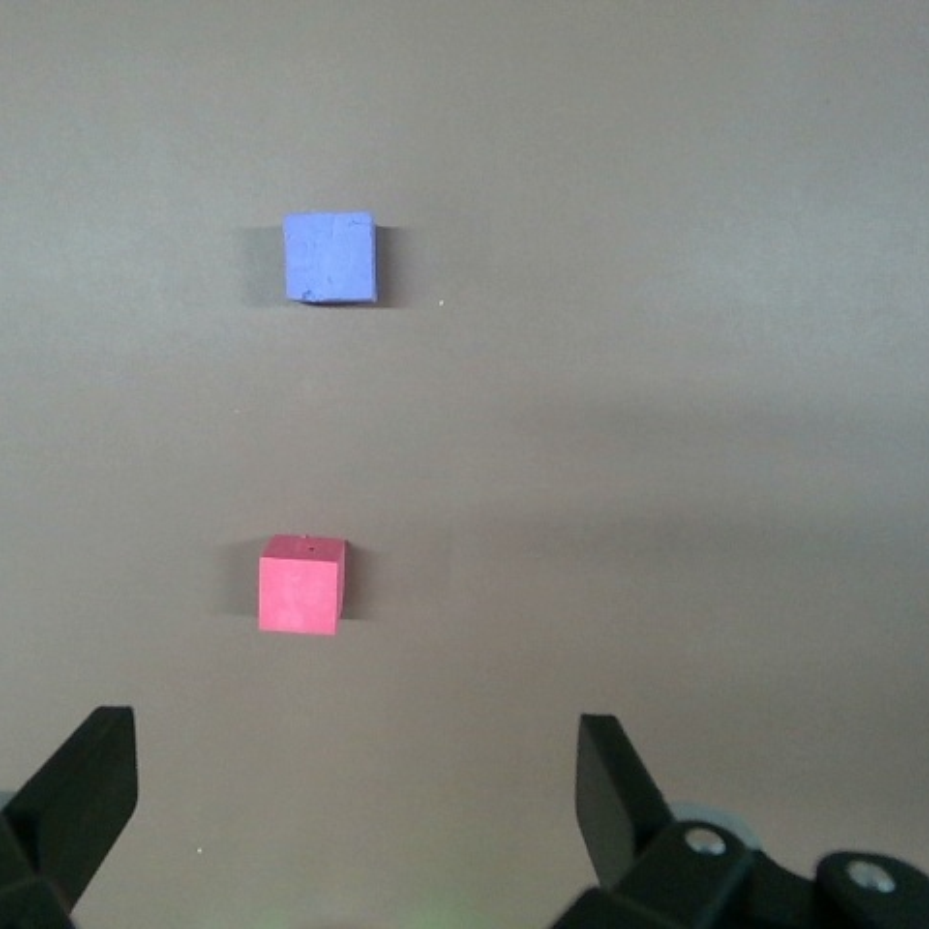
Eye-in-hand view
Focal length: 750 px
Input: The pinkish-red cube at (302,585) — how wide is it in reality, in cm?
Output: The pinkish-red cube at (302,585): about 7 centimeters.
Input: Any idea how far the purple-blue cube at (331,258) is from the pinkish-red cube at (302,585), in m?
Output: Roughly 0.24 meters.
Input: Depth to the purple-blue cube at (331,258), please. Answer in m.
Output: Estimated at 0.53 meters.
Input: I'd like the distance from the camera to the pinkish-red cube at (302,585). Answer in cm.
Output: That's 57 centimeters.
